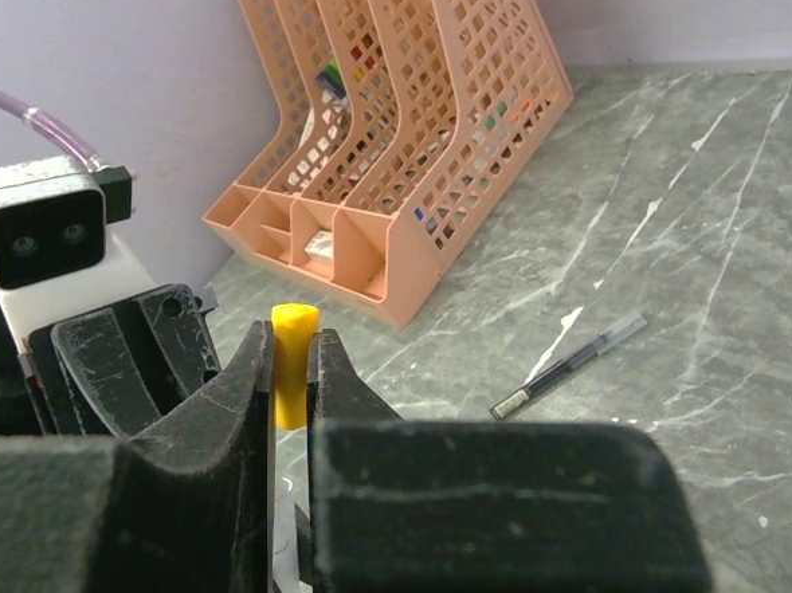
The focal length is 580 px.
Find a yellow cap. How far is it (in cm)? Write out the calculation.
Location: (295, 318)
Opposite edges: (295, 305), (295, 428)
Apparent span = 428 - 305 = 123 px
True span ~ 3.1 cm
Distance from the camera = focal length * true span / apparent span = 580 * 3.1 / 123 = 14.6 cm
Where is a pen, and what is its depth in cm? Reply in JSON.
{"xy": [632, 324], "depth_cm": 41.6}
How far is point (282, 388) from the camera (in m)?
0.15
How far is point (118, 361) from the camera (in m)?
0.21
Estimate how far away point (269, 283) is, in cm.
73.7
